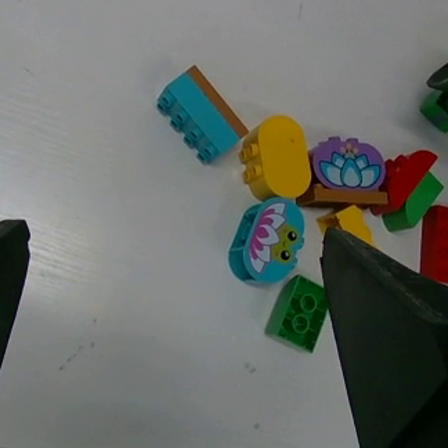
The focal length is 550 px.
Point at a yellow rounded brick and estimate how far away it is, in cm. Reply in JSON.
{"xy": [274, 147], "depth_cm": 39.7}
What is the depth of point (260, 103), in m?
0.435
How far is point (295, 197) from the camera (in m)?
0.393
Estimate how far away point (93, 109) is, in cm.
39.5
